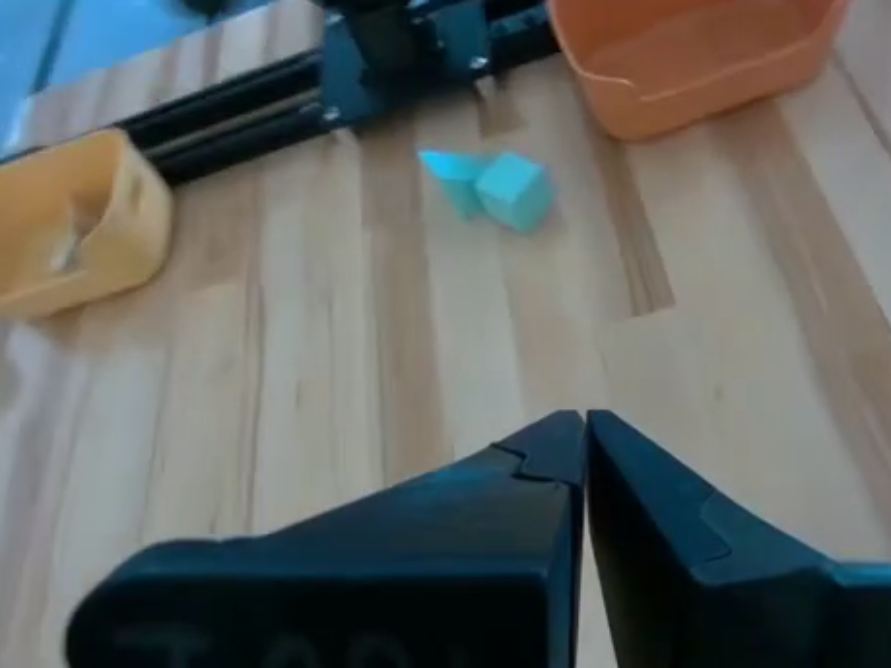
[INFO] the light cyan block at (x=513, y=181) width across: 42mm
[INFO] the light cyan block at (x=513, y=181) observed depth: 352mm
